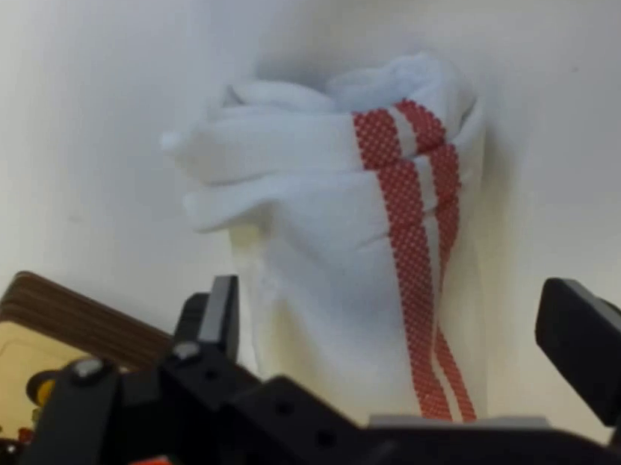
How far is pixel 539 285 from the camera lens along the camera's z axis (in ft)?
0.889

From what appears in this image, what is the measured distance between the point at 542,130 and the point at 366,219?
0.325ft

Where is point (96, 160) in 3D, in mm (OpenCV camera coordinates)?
(-82, -28, 207)

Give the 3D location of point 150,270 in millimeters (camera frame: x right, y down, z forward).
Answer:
(-70, 17, 238)

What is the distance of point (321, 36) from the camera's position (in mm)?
192

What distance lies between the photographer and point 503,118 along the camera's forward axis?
0.718 feet

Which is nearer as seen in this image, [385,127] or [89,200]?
[385,127]

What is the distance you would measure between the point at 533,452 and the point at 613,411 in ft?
0.173

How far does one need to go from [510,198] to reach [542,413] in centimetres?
15.7

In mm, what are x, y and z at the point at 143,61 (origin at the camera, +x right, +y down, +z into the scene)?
(-59, -60, 189)

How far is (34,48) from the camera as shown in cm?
18.2

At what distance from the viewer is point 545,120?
0.728 feet

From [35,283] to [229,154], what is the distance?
11.7cm

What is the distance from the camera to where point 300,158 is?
0.557 ft

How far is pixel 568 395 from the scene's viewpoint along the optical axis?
32.1 cm

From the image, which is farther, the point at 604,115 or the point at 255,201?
the point at 604,115

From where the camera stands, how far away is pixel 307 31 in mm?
191

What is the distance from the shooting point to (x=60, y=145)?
20.2cm

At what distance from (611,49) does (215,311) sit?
177 millimetres

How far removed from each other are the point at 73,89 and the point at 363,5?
10.6 centimetres

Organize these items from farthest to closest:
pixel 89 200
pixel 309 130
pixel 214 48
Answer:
pixel 89 200, pixel 214 48, pixel 309 130

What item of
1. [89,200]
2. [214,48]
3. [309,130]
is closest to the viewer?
[309,130]
